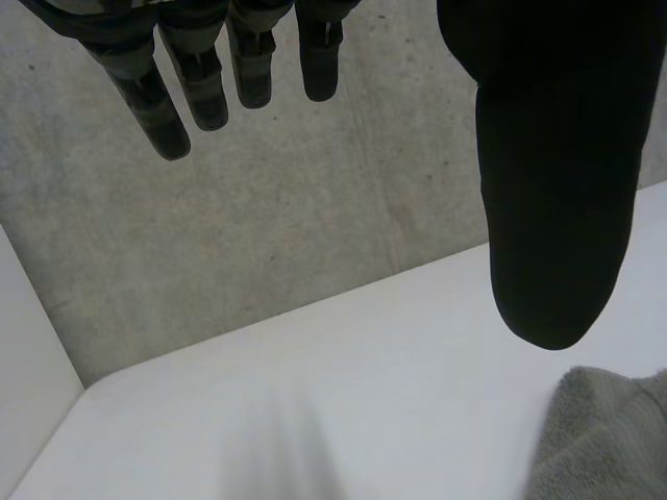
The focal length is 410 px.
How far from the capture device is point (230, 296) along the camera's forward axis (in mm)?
699

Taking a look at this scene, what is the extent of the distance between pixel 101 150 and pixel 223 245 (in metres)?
0.229

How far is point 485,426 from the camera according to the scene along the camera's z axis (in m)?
0.338

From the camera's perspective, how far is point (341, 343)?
1.815ft

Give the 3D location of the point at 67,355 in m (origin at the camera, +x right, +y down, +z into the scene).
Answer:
(-0.428, 0.164, 0.650)

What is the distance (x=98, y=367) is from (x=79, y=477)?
0.281 meters

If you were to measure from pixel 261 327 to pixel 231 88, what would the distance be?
0.387m

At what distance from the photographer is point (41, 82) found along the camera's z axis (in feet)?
1.899

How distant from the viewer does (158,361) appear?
669 millimetres

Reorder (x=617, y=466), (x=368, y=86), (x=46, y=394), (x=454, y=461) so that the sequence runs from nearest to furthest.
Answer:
(x=617, y=466) → (x=454, y=461) → (x=46, y=394) → (x=368, y=86)

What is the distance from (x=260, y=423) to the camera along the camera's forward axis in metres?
0.432

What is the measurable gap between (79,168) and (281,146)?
30.7 cm

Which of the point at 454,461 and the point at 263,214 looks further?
the point at 263,214

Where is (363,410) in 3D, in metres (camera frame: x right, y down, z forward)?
(0.028, 0.155, 0.402)

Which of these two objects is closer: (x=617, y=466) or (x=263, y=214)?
(x=617, y=466)

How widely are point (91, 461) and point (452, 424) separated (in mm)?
393

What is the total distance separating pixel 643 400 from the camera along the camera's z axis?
0.293m

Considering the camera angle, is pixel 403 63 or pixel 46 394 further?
pixel 403 63

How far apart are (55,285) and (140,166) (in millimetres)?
233

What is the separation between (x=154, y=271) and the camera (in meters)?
0.665

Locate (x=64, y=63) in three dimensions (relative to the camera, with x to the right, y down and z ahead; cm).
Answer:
(-38.7, -27.3, 58.0)

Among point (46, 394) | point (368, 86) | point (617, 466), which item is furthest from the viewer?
point (368, 86)

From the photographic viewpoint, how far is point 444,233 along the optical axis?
0.762m
